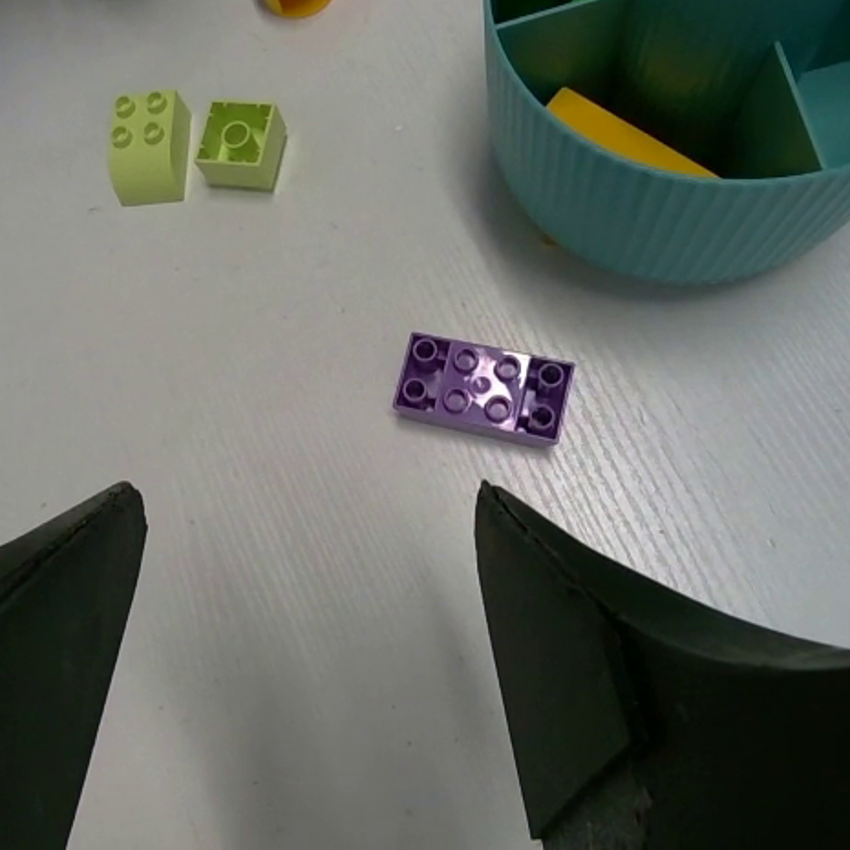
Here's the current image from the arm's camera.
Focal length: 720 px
Input: From the jaws, how far left or right is the purple lego?
Options: right: 2.0 in | left: 2.0 in
Output: right: 2.0 in
Input: How much farther forward along the gripper's axis is the purple lego than the fingertips?
Options: 6.4 in | 10.1 in | 4.0 in | 2.5 in
Output: 4.0 in
